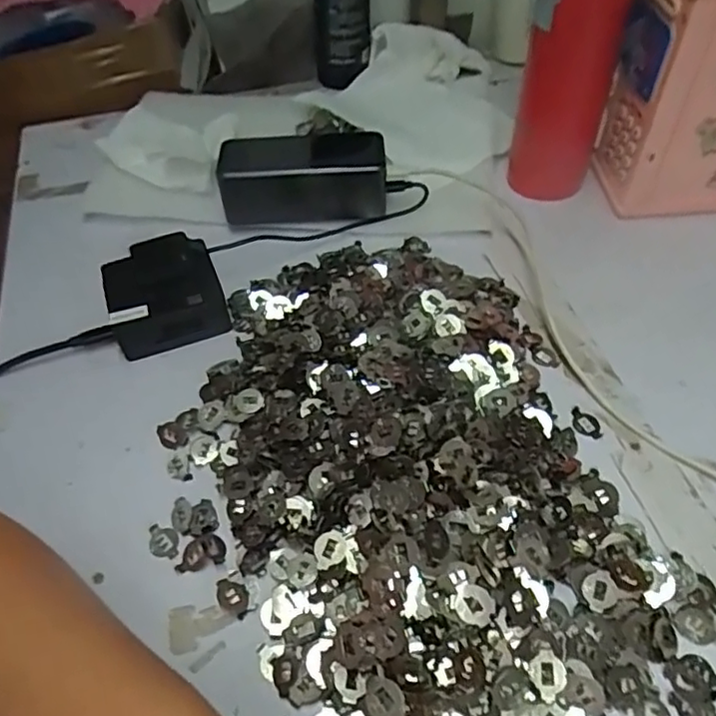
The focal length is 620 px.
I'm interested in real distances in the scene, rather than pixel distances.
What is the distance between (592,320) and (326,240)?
211 mm

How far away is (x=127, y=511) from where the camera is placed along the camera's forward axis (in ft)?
1.507

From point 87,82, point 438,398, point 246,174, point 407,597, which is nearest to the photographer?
point 407,597

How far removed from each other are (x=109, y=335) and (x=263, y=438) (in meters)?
0.140

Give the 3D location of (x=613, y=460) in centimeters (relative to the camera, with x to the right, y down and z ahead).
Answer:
(15.2, 6.1, 37.3)

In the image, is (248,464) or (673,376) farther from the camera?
(673,376)

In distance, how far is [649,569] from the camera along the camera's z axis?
0.324m

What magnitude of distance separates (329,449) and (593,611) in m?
0.158

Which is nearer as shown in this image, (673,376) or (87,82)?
(673,376)

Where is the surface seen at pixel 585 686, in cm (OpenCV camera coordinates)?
(10.6, 15.3, 29.2)

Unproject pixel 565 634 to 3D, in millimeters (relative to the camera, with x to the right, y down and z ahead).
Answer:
(101, 134, 304)

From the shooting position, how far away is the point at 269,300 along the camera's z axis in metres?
0.448

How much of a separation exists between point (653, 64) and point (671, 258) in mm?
140

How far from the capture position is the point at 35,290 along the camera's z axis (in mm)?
582

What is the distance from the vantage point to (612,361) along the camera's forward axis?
420 mm

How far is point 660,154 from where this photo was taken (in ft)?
1.541

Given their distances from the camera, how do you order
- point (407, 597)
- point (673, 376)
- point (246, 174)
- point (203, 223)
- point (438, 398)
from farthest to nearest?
1. point (203, 223)
2. point (246, 174)
3. point (673, 376)
4. point (438, 398)
5. point (407, 597)

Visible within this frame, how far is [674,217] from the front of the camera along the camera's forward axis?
0.511m

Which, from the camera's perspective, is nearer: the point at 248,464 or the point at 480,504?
the point at 480,504

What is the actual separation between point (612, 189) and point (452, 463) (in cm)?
30.4

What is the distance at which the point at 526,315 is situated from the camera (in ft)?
1.468

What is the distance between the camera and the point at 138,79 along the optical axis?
0.662m

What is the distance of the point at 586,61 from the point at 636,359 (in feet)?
0.727
